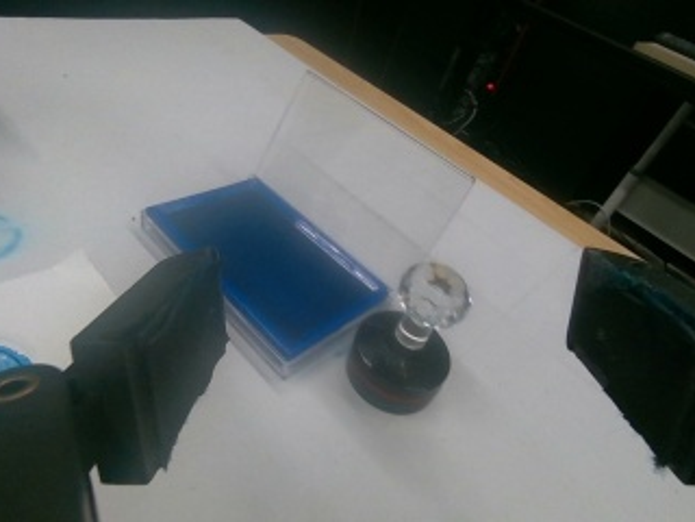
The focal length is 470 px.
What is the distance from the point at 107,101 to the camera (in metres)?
0.392

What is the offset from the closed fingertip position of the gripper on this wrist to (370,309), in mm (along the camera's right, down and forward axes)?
(2, 22, 161)

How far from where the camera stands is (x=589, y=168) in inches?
66.19

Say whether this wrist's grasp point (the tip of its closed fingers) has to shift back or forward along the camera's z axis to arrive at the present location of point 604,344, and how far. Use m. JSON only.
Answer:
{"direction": "back", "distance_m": 0.028}

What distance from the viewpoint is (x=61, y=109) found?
366mm

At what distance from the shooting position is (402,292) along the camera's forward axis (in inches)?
8.57

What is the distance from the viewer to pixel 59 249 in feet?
0.869

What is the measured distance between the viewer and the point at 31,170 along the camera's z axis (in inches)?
12.01

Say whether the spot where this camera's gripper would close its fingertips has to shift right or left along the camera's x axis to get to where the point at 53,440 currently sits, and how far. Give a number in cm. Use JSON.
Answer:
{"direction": "left", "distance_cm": 4.4}

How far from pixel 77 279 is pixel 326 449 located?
158mm

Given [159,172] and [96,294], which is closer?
[96,294]

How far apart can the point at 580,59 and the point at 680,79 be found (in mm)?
859

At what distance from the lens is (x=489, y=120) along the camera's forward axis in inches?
80.12

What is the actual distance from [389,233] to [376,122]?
0.069m

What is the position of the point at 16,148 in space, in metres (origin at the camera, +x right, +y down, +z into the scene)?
(-0.221, -0.075, 0.318)

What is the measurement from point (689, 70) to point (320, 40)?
38.51 inches

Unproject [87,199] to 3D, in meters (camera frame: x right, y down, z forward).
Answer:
(-0.163, -0.039, 0.300)

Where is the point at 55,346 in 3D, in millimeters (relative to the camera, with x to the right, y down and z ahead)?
(-135, 40, 220)

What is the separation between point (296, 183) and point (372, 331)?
0.422ft

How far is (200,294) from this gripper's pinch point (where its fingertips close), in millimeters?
47

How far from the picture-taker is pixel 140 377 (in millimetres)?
65

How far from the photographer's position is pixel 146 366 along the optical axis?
6.6 centimetres

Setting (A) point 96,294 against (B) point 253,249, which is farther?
(B) point 253,249

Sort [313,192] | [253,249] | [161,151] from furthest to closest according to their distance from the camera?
1. [161,151]
2. [313,192]
3. [253,249]

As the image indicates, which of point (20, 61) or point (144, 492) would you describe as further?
point (20, 61)

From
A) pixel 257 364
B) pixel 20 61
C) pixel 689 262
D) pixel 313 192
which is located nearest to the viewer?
pixel 257 364

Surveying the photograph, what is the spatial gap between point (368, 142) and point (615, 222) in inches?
65.89
